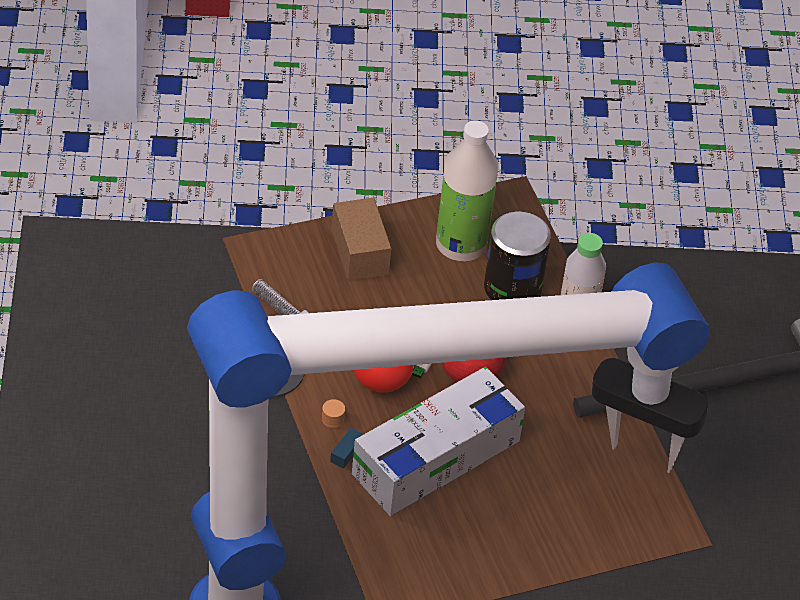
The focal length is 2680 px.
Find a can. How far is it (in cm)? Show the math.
Position in the image: (517, 256)
Opposite edges: (488, 253), (546, 261)
Size in pixels = √((546 − 488)² + (261 − 253)²) = 59 px
Real size ≈ 7.4 cm
Distance = focal length × real size ÷ size in pixels = 2680 × 7.4 ÷ 59 = 336.1 cm
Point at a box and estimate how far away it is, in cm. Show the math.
Position in the image: (361, 238)
Opposite edges: (349, 201), (373, 276)
Size in pixels = √((373 − 349)² + (276 − 201)²) = 79 px
Real size ≈ 10.2 cm
Distance = focal length × real size ÷ size in pixels = 2680 × 10.2 ÷ 79 = 346.0 cm
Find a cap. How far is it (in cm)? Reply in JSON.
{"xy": [333, 413], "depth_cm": 323.8}
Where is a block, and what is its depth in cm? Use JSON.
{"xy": [345, 448], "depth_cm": 320.8}
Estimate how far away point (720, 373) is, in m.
3.32
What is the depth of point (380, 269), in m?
3.41
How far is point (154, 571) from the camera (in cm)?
309.6
